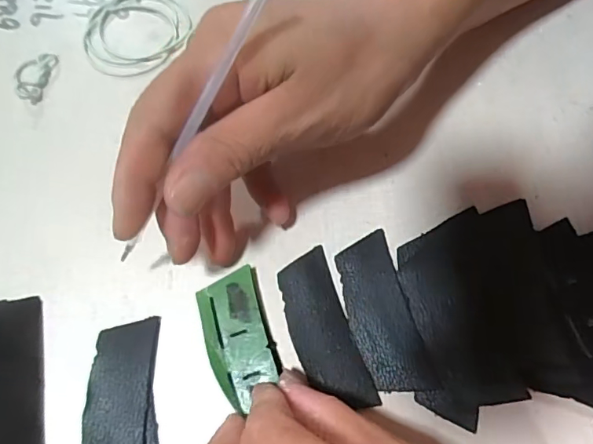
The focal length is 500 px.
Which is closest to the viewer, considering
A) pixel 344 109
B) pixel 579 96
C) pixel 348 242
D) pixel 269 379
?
pixel 344 109

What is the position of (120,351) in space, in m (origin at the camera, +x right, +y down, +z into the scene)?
(-0.076, 0.056, 0.214)

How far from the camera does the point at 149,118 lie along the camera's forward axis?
0.551ft

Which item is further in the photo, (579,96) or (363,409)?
(579,96)

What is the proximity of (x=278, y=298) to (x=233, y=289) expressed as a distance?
0.84 inches

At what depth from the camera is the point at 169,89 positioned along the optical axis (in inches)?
6.52

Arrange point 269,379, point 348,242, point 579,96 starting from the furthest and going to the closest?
point 579,96, point 348,242, point 269,379

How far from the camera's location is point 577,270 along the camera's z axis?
0.22m

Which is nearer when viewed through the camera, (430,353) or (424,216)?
(430,353)

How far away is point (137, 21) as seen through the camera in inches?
10.94

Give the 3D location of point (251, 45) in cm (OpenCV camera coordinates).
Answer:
(-1.5, -5.8, 16.2)

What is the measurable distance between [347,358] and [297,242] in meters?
0.06

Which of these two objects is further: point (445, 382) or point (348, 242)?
point (348, 242)

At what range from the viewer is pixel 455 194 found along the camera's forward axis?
242 mm

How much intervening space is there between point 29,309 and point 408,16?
200mm

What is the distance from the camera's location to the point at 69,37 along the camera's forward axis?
10.78 inches

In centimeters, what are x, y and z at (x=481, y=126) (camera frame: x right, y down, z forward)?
(9.4, -4.9, 25.3)

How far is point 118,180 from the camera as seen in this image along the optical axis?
0.569 ft

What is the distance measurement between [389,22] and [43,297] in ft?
0.62

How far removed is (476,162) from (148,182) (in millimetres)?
160

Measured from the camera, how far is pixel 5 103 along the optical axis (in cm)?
25.9

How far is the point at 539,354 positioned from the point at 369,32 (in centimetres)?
14.8

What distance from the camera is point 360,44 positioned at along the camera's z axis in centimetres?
17.6
